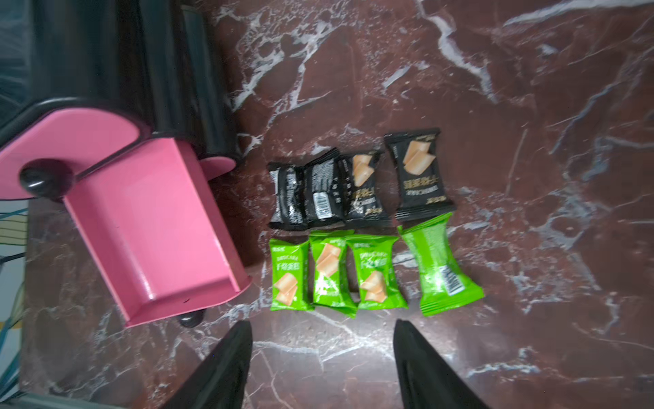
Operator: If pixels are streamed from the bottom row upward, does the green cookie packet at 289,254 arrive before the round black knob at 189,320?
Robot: no
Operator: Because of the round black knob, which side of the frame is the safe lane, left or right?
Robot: right
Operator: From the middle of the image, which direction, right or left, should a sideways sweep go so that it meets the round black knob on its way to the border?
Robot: left
